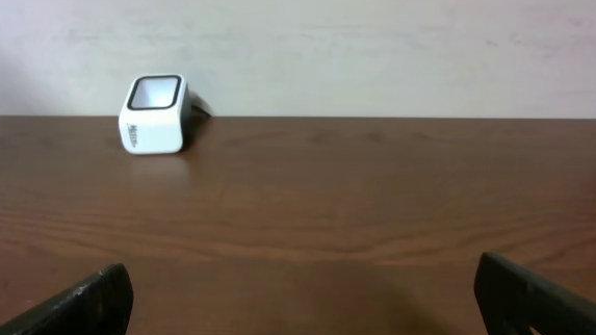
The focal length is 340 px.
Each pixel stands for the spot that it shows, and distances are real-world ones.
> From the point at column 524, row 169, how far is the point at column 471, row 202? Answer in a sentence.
A string stretched from the point at column 524, row 169 to the point at column 471, row 202 would measure 12.5 centimeters.
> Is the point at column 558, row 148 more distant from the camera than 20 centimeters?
yes
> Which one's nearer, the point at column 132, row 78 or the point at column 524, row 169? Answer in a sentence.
In the comparison between the point at column 132, row 78 and the point at column 524, row 169, the closer to the camera is the point at column 524, row 169.
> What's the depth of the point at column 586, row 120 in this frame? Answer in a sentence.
The point at column 586, row 120 appears at a camera distance of 58.0 centimeters.
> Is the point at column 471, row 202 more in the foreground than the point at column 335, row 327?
no
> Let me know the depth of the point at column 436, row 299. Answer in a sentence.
In this image, the depth of the point at column 436, row 299 is roughly 27.8 centimeters.
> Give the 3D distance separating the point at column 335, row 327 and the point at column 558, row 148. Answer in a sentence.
The 3D distance between the point at column 335, row 327 and the point at column 558, row 148 comes to 45.0 centimeters.
